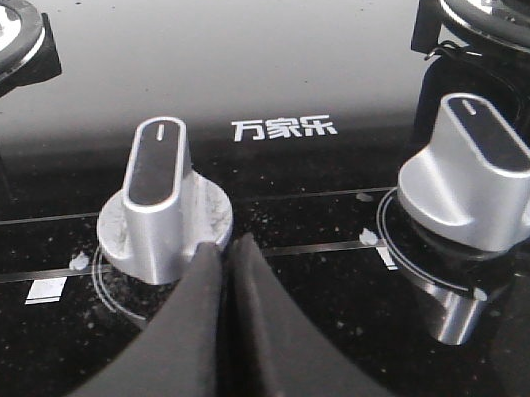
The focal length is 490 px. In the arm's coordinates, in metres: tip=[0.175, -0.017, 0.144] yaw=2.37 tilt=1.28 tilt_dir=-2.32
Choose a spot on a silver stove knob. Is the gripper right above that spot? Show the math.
Silver stove knob: at (161, 203)
Where the gripper would land: (233, 368)
Offset right in the image ≈ -0.017 m
Offset up in the image ≈ 0.024 m
Image right, in the arm's axes = (cos(yaw), sin(yaw)) = (cos(2.37), sin(2.37)) = (-0.717, 0.697)
Image up, in the arm's axes = (-sin(yaw), cos(yaw)) = (-0.697, -0.717)
Move = offset right × image right + offset up × image up = -0.017 × (-0.717, 0.697) + 0.024 × (-0.697, -0.717) = (-0.005, -0.029) m
New position = tip + move = (0.175, -0.017) + (-0.005, -0.029) = (0.170, -0.046) m
Length of the move = √((-0.005)² + (-0.029)²) = 0.029 m
Lined up (within 0.02 m)? 0.029 ≥ 0.02, so no
